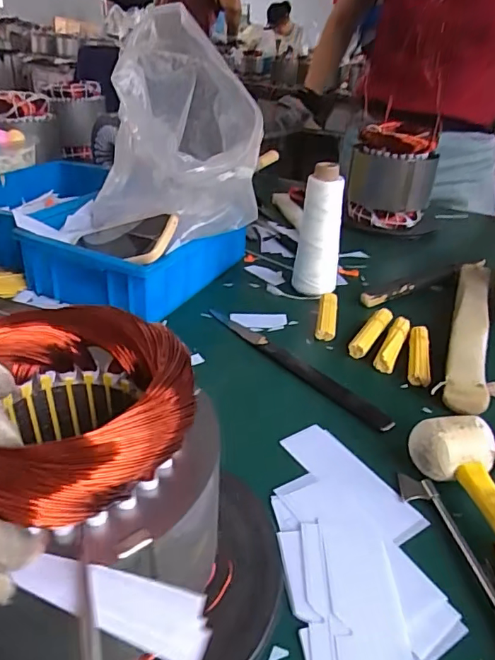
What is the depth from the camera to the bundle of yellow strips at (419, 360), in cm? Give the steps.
Edge pixels: (419, 325), (419, 387)
Actual span across the view ≈ 6.8 cm
Apparent span = 387 - 325 = 62 px
Focal length ≈ 510 px
Depth = focal length * actual span / apparent span = 510 * 6.8 / 62 = 55.9 cm
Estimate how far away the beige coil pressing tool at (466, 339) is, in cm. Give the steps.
Edge pixels: (466, 264), (466, 415)
Actual span across the view ≈ 18.5 cm
Apparent span = 415 - 264 = 151 px
Depth = focal length * actual span / apparent span = 510 * 18.5 / 151 = 62.5 cm
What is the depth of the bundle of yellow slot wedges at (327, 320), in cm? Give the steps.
Edge pixels: (328, 293), (324, 342)
Actual span across the view ≈ 6.1 cm
Apparent span = sqrt((328 - 324)^2 + (342 - 293)^2) = 49 px
Depth = focal length * actual span / apparent span = 510 * 6.1 / 49 = 63.5 cm
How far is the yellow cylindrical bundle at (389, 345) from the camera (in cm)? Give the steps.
Edge pixels: (403, 317), (380, 372)
Actual span across the view ≈ 6.9 cm
Apparent span = sqrt((403 - 380)^2 + (372 - 317)^2) = 60 px
Depth = focal length * actual span / apparent span = 510 * 6.9 / 60 = 58.6 cm
